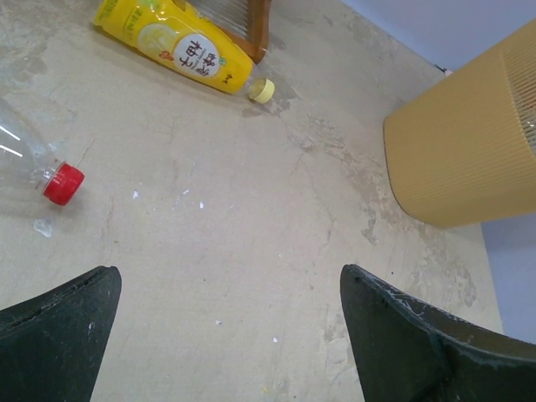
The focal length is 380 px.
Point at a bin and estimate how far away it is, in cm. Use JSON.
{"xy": [499, 139], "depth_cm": 46.9}
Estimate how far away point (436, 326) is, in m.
0.084
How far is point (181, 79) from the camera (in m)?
0.434
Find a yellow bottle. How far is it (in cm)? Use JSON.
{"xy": [173, 35], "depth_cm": 37.5}
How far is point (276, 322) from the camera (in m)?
0.411
